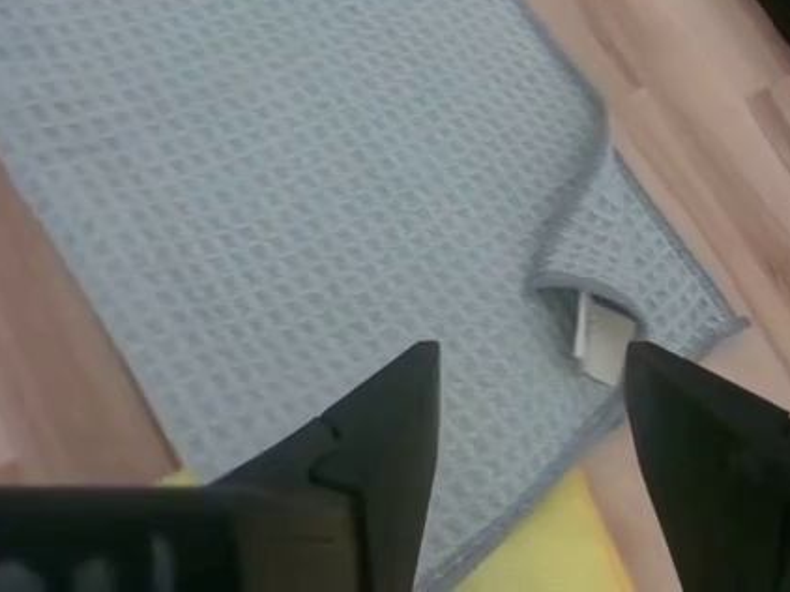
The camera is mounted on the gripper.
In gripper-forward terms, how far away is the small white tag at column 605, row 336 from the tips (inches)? 4.2 in
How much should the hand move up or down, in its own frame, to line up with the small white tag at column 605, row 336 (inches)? down 2.0 in
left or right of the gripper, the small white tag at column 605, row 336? right
